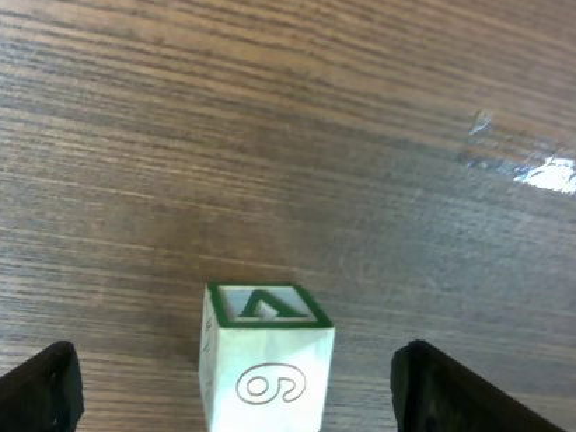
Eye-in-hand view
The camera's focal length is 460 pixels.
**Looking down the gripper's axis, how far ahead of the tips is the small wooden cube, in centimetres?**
Approximately 1.5cm.

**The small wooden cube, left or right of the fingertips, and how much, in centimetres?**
Right 0.6cm.

